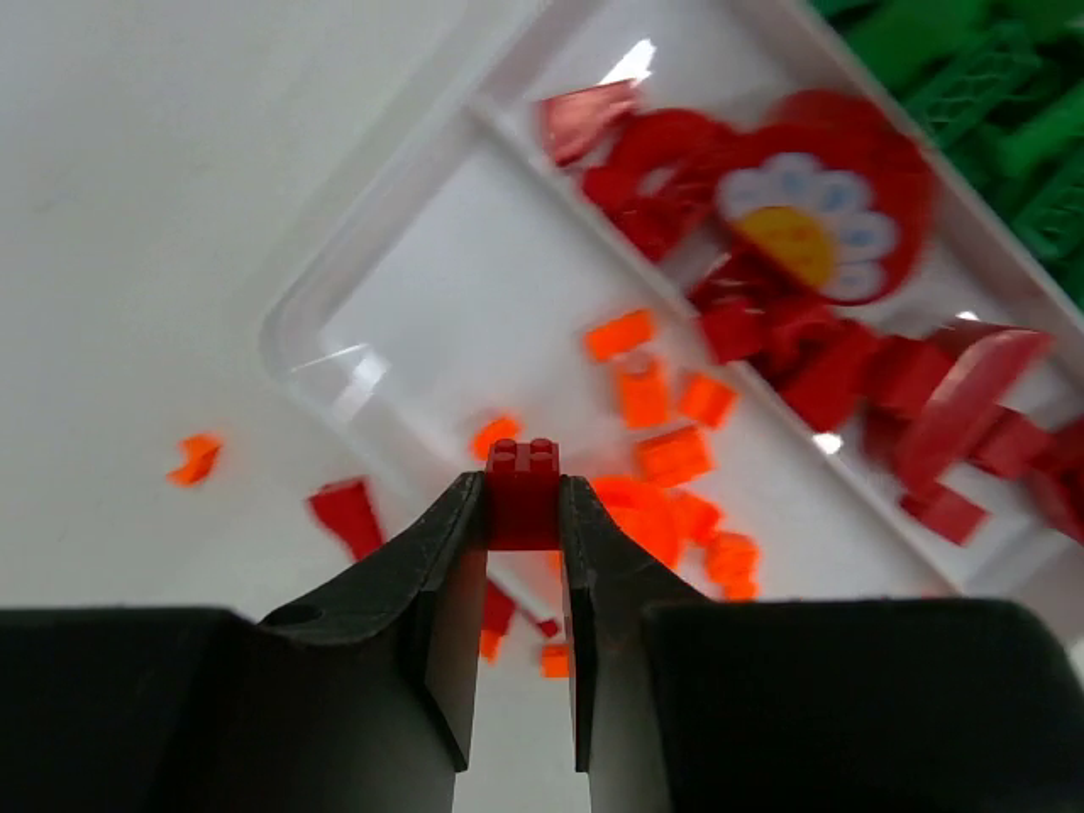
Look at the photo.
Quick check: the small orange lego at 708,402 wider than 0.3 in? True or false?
True
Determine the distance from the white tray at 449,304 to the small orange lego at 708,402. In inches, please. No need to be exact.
It's about 4 in.
